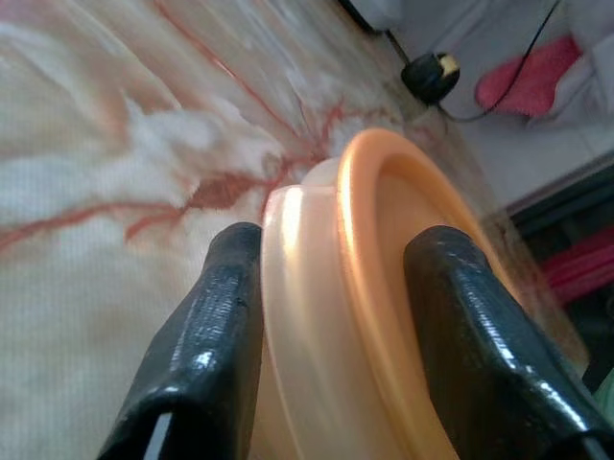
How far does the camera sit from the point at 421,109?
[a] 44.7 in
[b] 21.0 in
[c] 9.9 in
b
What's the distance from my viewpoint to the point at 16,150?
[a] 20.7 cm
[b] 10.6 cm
b
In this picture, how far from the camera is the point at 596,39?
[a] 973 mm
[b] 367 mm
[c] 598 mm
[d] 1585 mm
c
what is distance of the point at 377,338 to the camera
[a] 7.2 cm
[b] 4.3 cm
a
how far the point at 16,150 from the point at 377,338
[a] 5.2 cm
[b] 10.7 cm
b
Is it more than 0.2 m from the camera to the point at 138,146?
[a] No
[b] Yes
a
